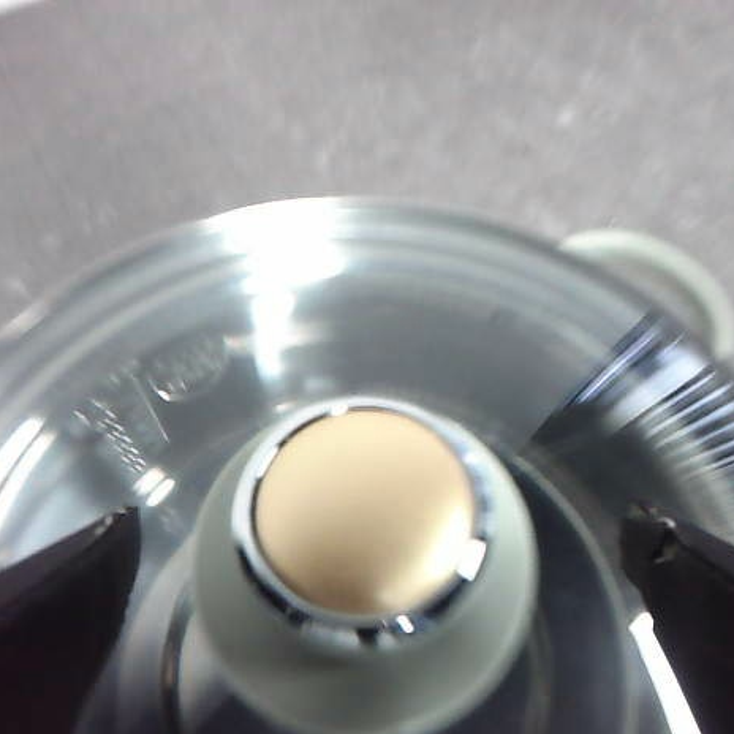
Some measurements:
Question: Determine whether the lid seen at 125,388 is within 7 centimetres of the end-effector fingertips. True or false?
Answer: False

